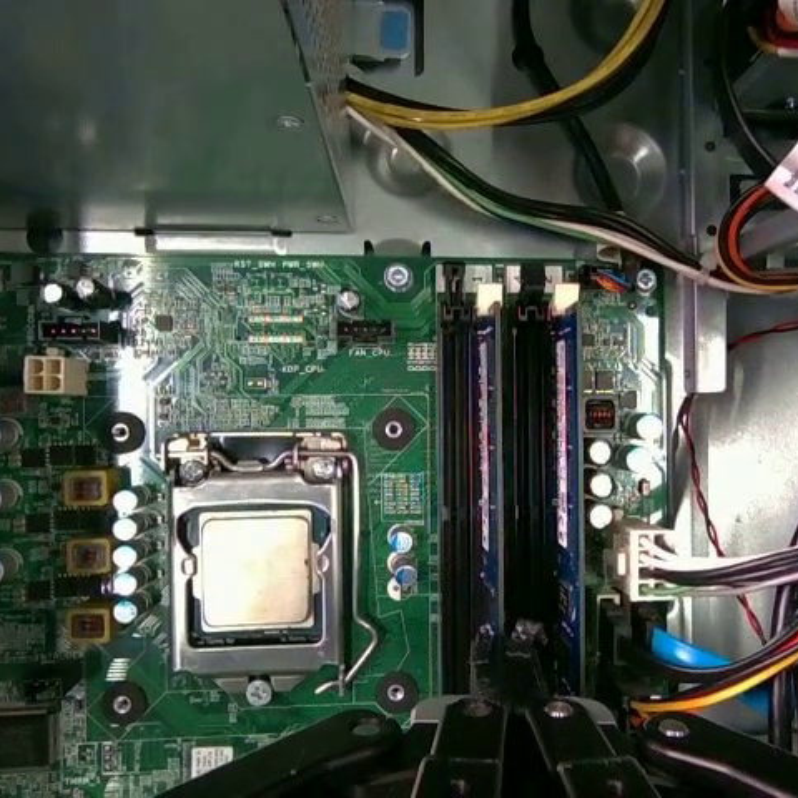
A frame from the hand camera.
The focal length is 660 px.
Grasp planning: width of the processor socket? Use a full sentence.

The breadth of the processor socket is about 3.0 cm.

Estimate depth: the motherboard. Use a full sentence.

The motherboard has a depth from the camera of 18.6 cm.

